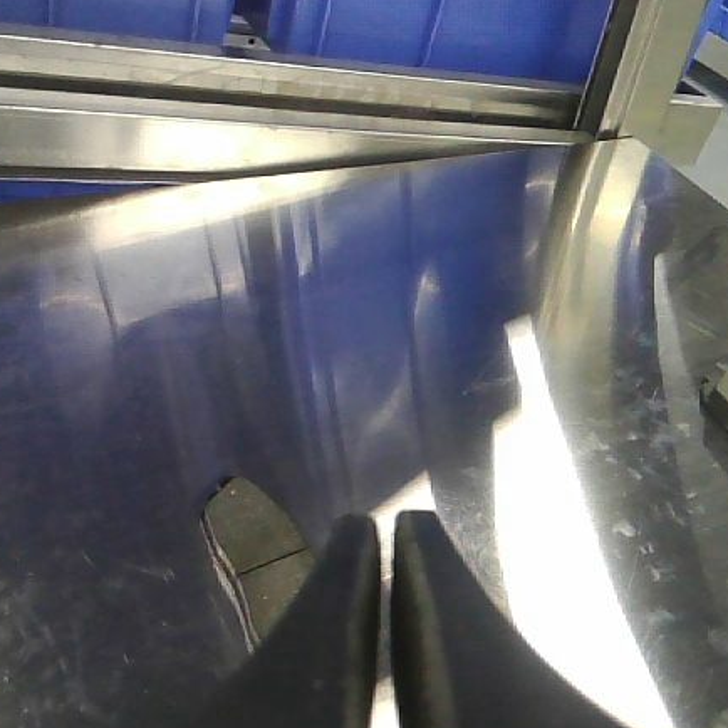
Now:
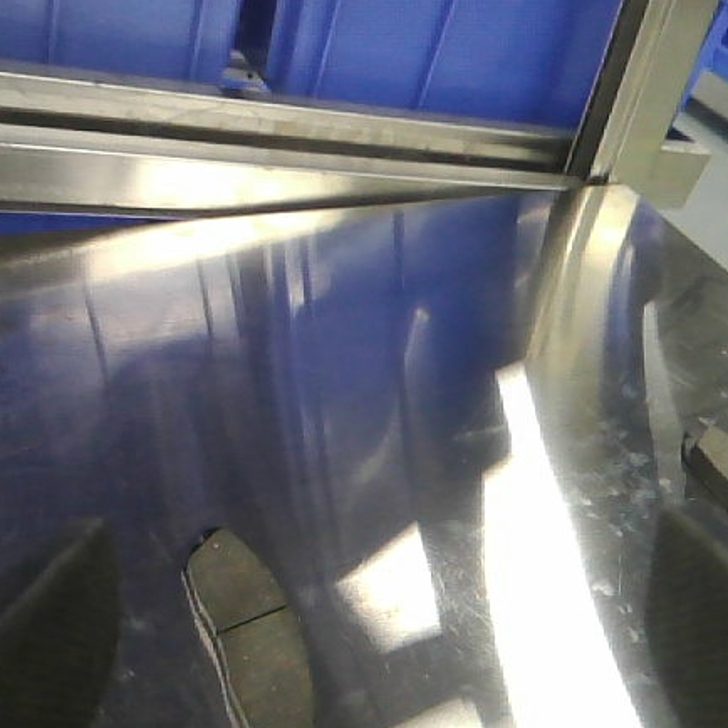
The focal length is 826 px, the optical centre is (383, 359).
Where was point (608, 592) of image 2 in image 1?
[628, 533]
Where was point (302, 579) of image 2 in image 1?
[316, 524]
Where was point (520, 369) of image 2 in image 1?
[529, 322]
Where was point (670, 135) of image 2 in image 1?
[679, 89]
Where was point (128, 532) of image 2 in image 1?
[143, 483]
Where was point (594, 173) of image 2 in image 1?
[604, 128]
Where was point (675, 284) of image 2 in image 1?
[688, 235]
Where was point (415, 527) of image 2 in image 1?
[426, 474]
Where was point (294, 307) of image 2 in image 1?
[303, 265]
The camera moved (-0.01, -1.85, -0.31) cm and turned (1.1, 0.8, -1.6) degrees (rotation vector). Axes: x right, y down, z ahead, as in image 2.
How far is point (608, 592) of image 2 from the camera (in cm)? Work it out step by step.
Same point in image 1: (628, 533)
Lens distortion: small
Without the rotation = (628, 533) rotated by (-1.1, -0.8, 1.6) degrees = (611, 556)
Disparity in y = 556 - 592 = -36 px
Pixels from centre = 556 - 359 = 197 px
Depth = (focal length * move down - pixels from centre * move ahead) / disparity = (826 * (-1.85) - 197 * (-0.31)) / (-36) = (-1528.1 - (-61.07)) / (-36) = -1467.03 / (-36) = 40.8 cm
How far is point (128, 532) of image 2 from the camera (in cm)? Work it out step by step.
Same point in image 1: (143, 483)
Lens distortion: small
Without the rotation = (143, 483) rotated by (-1.1, -0.8, 1.6) degrees = (126, 493)
Disparity in y = 493 - 532 = -39 px
Pixels from centre = 493 - 359 = 134 px
Depth = (focal length * move down - pixels from centre * move ahead) / disparity = (826 * (-1.85) - 134 * (-0.31)) / (-39) = (-1528.1 - (-41.54)) / (-39) = -1486.56 / (-39) = 38.1 cm
